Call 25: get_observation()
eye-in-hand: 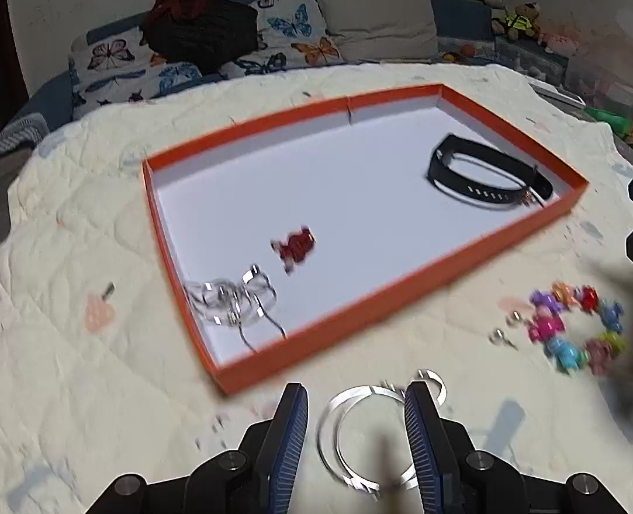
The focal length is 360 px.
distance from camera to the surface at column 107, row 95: 118.2 cm
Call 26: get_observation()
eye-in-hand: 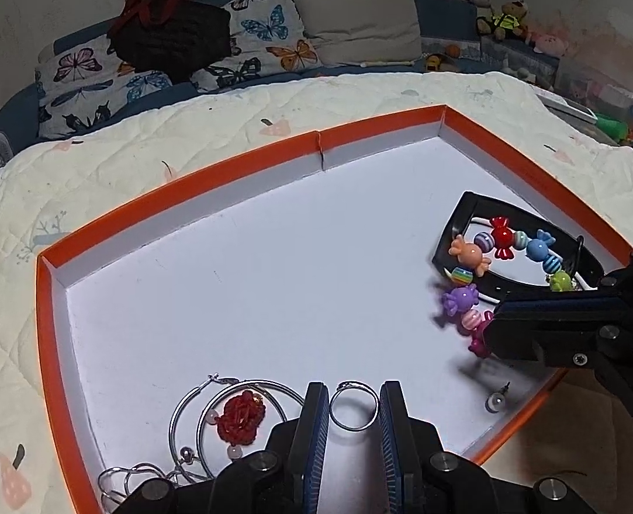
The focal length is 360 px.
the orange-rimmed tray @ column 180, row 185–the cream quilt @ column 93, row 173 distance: 12.2 cm
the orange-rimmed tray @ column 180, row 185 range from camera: 18.8 cm
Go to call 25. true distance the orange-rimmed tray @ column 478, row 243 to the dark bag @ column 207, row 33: 152.8 cm
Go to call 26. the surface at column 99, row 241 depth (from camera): 17.4 cm
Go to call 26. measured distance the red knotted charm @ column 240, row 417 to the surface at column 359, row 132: 18.8 cm
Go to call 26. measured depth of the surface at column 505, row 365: 14.2 cm
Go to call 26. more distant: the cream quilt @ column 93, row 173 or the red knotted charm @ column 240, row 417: The cream quilt
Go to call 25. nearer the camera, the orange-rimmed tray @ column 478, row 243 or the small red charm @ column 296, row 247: The orange-rimmed tray
